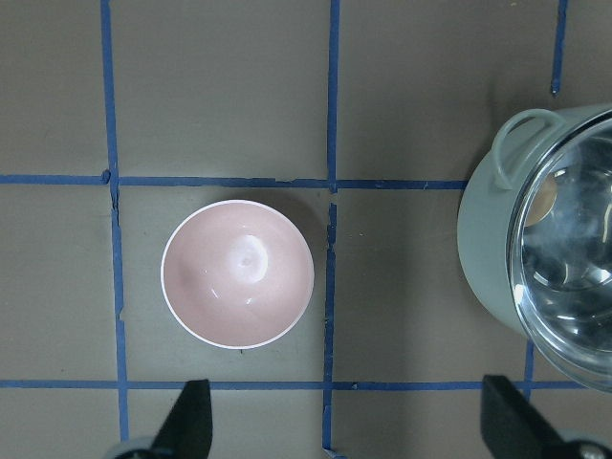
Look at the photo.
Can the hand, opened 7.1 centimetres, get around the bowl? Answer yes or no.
no
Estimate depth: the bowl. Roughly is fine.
approximately 49 centimetres
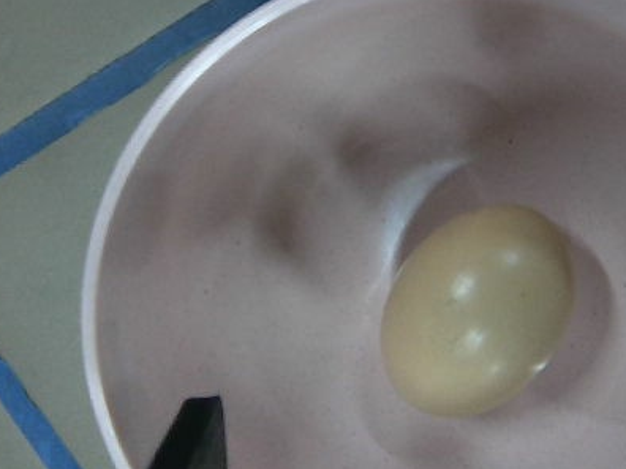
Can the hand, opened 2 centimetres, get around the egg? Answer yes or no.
no
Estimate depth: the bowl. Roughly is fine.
approximately 18 centimetres
